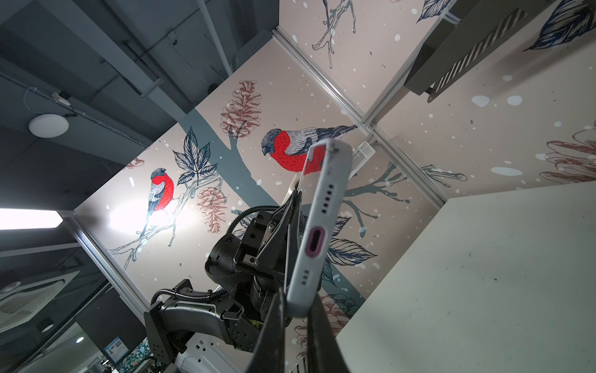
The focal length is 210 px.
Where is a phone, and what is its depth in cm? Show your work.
Position in the image: (326, 171)
Opposite edges: (288, 315), (334, 139)
Size in pixels = √((334 - 288)² + (315 - 139)²) = 182 px
Real size ≈ 6.7 cm
Distance from the camera = focal length × real size / size in pixels = 210 × 6.7 / 182 = 7.7 cm
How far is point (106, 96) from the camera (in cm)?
250.3
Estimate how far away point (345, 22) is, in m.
0.633
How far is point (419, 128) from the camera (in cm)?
68.6
